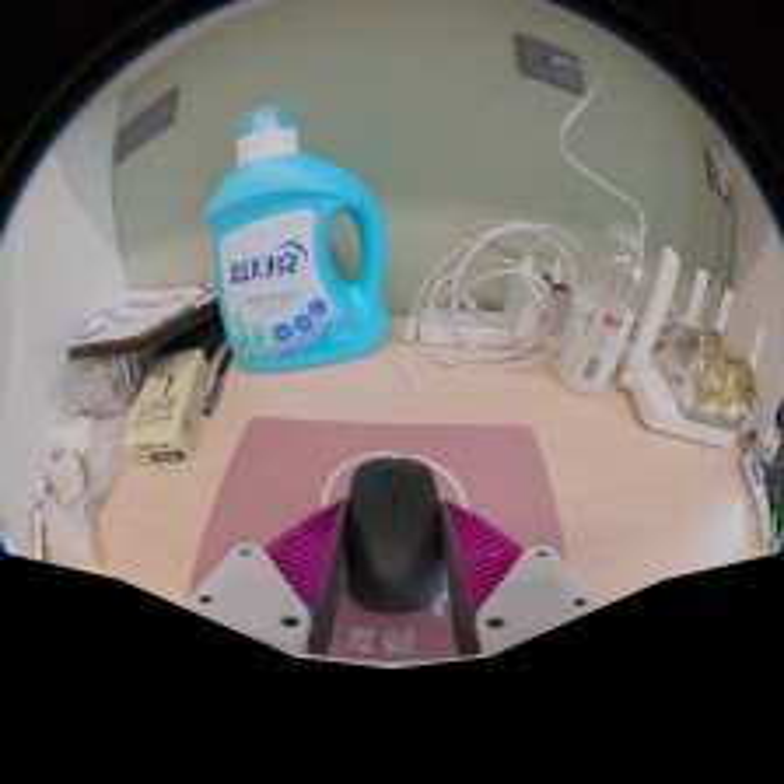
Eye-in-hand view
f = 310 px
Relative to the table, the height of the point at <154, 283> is 3.2 in.
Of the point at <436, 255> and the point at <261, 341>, the point at <261, 341> is lower.
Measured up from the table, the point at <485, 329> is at 1.0 in.
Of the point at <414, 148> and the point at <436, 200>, the point at <414, 148> is higher.
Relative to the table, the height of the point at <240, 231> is 6.2 in.
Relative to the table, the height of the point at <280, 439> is 0.0 in.
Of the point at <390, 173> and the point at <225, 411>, the point at <225, 411> is lower.
